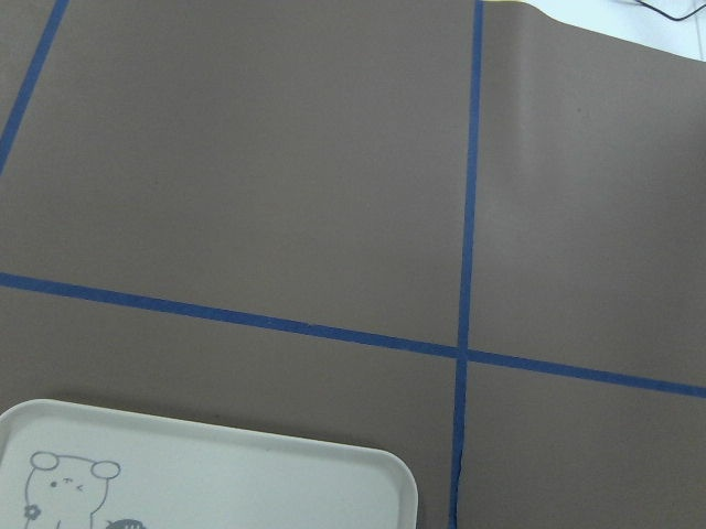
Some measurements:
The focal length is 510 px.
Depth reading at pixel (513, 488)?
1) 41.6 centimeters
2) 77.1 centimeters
1)

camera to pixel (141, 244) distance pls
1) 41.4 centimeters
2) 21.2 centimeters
1)

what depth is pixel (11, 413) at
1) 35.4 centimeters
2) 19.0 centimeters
1)

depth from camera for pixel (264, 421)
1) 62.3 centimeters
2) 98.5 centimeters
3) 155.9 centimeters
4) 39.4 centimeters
4)

